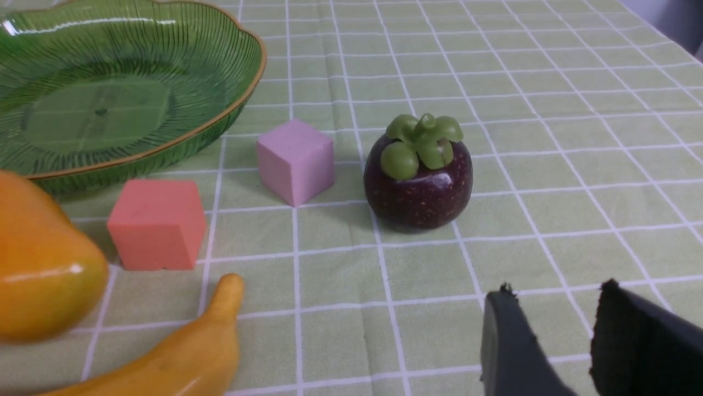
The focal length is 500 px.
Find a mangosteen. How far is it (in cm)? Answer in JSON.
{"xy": [418, 171], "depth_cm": 26.3}
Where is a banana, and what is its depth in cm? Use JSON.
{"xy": [189, 366], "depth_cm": 19.2}
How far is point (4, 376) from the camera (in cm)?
22.4
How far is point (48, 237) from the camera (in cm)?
21.1
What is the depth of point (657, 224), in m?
0.306
